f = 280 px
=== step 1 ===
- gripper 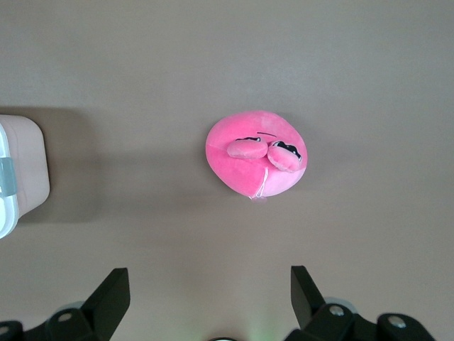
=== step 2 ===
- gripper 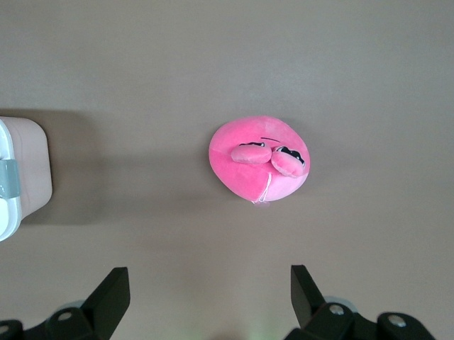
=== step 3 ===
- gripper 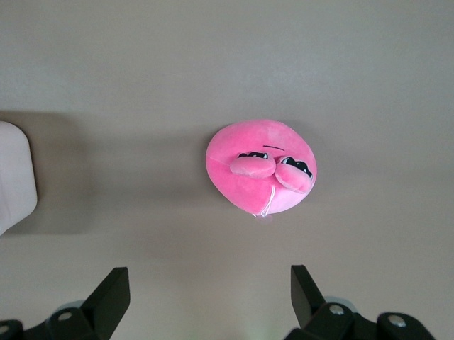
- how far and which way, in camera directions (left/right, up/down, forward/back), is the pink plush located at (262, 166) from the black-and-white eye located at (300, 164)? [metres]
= 0.056 to the left, 0.003 down and 0.028 back
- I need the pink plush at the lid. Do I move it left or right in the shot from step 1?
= left
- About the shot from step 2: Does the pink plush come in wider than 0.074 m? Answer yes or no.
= Yes.
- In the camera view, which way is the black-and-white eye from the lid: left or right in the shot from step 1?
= right
